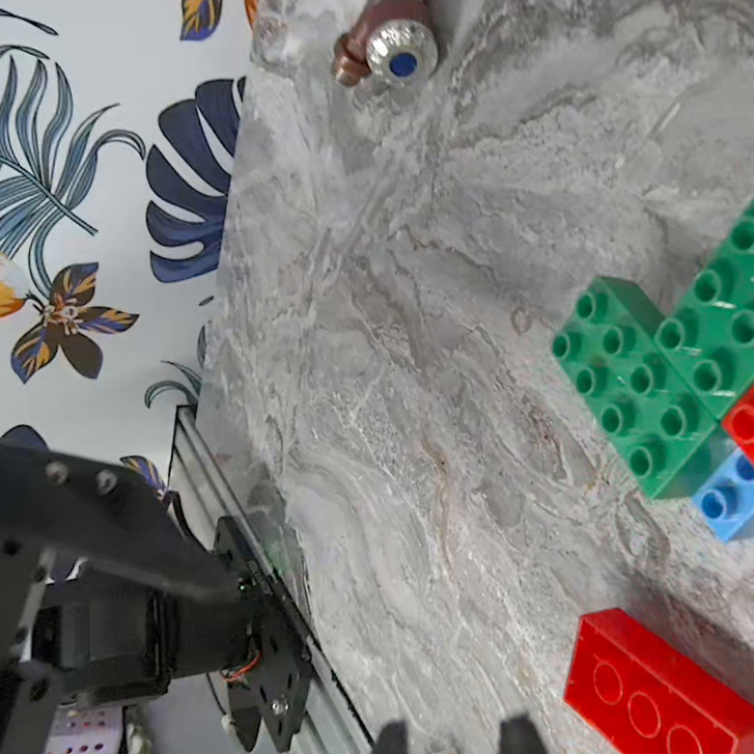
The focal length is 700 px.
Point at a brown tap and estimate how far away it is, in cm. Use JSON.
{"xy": [393, 38], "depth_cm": 36.1}
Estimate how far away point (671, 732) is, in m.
0.214
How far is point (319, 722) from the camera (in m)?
0.461
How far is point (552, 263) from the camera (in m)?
0.300
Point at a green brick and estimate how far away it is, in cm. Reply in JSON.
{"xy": [670, 441], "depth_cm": 20.2}
